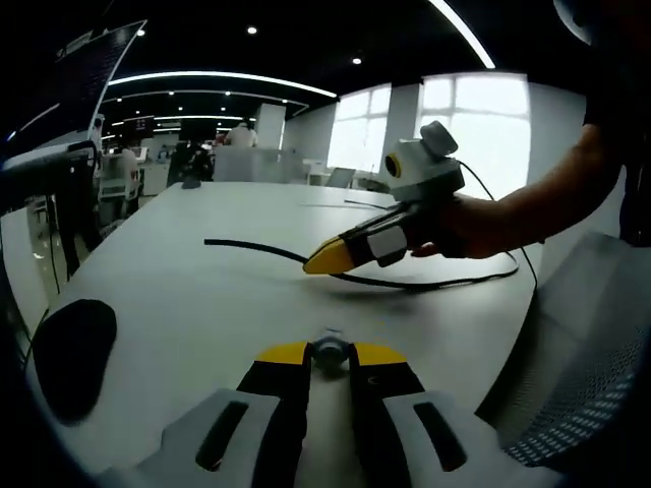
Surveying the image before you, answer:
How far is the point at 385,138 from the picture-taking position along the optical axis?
10.518 feet

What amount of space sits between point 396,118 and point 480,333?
11.886 ft

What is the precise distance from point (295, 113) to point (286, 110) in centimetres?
31.2

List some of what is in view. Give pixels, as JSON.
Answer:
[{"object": "cable gland", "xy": [330, 347]}]

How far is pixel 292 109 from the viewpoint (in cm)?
552.7

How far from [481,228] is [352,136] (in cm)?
437.7

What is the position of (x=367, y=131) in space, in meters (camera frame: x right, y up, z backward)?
(0.718, 2.135, -3.566)

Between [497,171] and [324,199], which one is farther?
[497,171]

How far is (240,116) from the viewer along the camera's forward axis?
18.412ft

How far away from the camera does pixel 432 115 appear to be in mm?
2429

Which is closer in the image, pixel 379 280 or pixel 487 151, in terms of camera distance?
pixel 379 280

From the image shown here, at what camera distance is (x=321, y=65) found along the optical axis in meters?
3.101

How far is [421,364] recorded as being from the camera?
5.12 inches

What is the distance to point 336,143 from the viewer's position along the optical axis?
443.4 centimetres

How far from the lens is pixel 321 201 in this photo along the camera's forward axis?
0.747m

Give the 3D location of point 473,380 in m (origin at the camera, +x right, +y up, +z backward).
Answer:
(0.107, -0.100, -0.110)

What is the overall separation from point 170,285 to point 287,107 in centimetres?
684.6

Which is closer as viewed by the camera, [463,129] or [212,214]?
[212,214]
